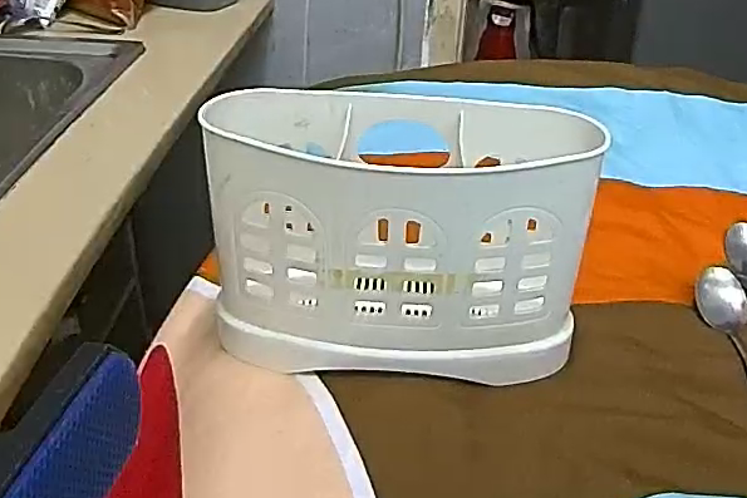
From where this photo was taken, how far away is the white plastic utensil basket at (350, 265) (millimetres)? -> Somewhere near 342 millimeters.
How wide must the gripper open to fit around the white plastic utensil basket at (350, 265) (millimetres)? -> It's about 175 millimeters across.
